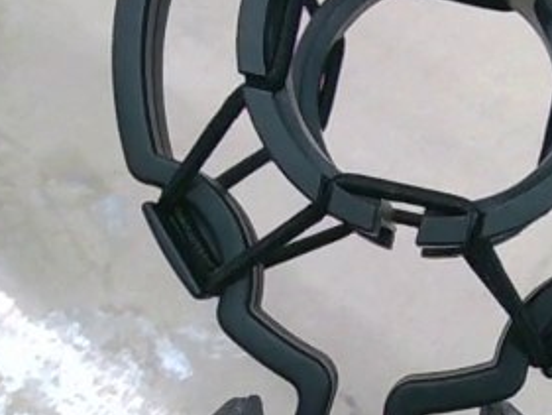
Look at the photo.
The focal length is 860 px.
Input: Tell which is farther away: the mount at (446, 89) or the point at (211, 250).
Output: the mount at (446, 89)
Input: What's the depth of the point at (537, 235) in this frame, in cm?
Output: 38.2 centimetres
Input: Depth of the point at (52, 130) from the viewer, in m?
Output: 0.413 metres
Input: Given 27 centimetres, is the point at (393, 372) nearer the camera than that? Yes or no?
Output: no
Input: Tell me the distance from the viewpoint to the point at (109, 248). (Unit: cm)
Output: 38.6 centimetres
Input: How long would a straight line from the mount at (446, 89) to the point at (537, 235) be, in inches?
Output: 3.4 inches
